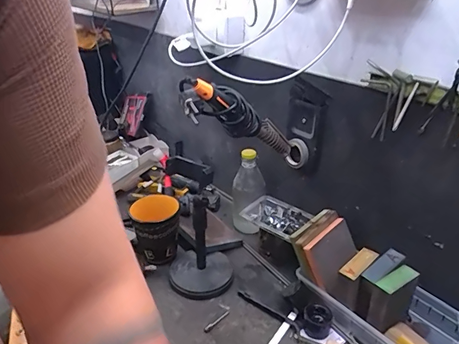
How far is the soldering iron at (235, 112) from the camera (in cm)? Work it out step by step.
Edges: (179, 102), (289, 142)
Real size across the line of sight ~ 17.3 cm
Apparent size = sqrt((289 - 179)**2 + (142 - 102)**2) = 117 px
Focal length ~ 390 px
Depth = focal length * real size / apparent size = 390 * 17.3 / 117 = 57.7 cm
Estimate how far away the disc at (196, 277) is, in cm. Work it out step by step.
Edges: (168, 275), (233, 275)
Real size across the line of sight ~ 11.4 cm
Apparent size = 233 - 168 = 65 px
Depth = focal length * real size / apparent size = 390 * 11.4 / 65 = 68.4 cm
